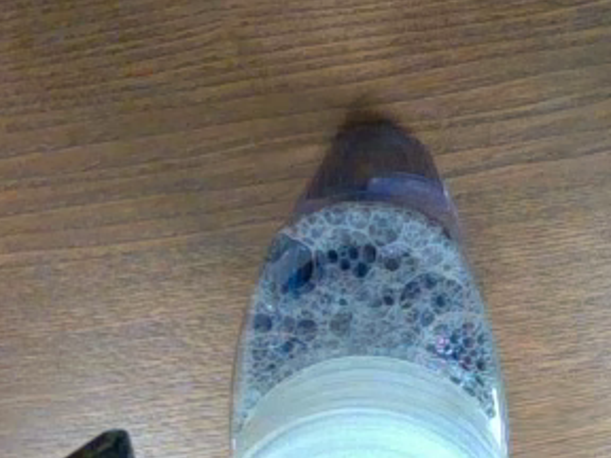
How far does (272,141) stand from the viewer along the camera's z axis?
20.8 centimetres

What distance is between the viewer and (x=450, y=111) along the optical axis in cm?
19.8

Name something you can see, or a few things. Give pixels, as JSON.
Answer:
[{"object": "clear bottle", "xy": [372, 327]}]

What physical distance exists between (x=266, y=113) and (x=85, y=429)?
126 millimetres

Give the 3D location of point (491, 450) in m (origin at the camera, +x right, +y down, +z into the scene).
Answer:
(0.027, 0.032, 0.097)

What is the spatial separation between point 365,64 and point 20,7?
0.334 feet

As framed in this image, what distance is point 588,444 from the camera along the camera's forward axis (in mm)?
220

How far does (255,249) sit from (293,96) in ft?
0.161

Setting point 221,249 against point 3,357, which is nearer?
point 221,249

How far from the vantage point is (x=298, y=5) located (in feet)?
0.645

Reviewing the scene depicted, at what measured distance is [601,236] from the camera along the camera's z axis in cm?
20.1

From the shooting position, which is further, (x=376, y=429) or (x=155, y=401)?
(x=155, y=401)

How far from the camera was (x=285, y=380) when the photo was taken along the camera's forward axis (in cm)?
10.4

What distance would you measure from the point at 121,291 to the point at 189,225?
0.106ft

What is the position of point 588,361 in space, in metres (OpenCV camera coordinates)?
(0.091, 0.043, 0.212)

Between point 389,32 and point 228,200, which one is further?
point 228,200

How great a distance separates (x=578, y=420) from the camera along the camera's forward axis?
0.716 feet

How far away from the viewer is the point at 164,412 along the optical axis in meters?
0.239
